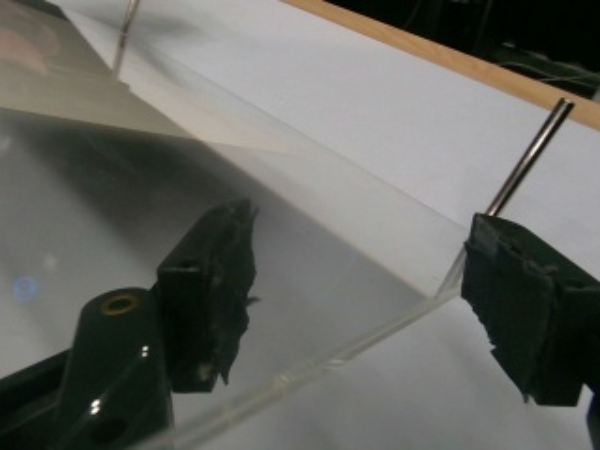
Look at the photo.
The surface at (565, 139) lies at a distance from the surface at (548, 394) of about 9 inches.
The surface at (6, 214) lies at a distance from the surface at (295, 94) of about 7 inches.
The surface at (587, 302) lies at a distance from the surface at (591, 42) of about 85 inches.
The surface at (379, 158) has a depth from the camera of 9 inches.
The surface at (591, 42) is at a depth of 66 inches.
